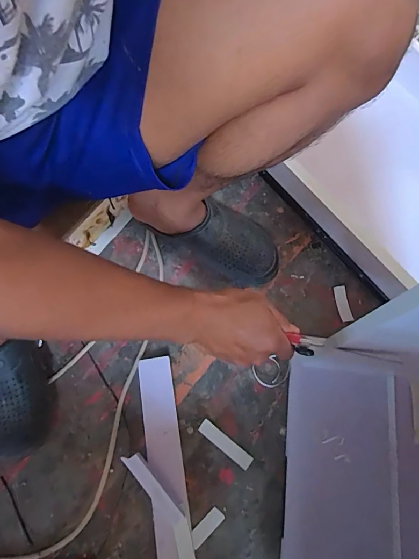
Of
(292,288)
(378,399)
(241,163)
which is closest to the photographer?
(241,163)

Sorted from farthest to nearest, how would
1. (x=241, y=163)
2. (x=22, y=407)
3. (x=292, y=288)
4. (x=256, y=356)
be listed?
(x=292, y=288) > (x=22, y=407) > (x=256, y=356) > (x=241, y=163)

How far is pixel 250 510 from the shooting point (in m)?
0.513

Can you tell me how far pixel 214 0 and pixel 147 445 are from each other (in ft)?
1.673

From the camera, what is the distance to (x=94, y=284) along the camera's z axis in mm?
324

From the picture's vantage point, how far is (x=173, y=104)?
0.319 meters

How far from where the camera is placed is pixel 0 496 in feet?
1.657

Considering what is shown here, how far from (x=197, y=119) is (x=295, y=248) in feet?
1.231

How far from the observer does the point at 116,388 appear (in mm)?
560

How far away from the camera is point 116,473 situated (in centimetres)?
51.8

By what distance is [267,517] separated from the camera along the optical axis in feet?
1.670

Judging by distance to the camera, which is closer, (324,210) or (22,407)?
(22,407)

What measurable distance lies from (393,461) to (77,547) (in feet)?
1.448

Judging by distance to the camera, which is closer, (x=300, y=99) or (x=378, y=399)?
(x=300, y=99)

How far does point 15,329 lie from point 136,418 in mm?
308

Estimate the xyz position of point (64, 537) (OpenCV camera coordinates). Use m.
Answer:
(-0.188, 0.332, 0.478)

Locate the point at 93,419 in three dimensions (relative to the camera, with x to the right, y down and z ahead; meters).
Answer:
(-0.171, 0.206, 0.545)

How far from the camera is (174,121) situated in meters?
0.336

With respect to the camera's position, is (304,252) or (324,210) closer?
(324,210)

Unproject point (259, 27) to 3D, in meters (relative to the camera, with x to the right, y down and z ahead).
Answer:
(0.034, -0.175, 0.257)

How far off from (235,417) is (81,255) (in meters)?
0.360

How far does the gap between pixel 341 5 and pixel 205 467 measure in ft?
1.774

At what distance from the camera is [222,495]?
1.710 feet
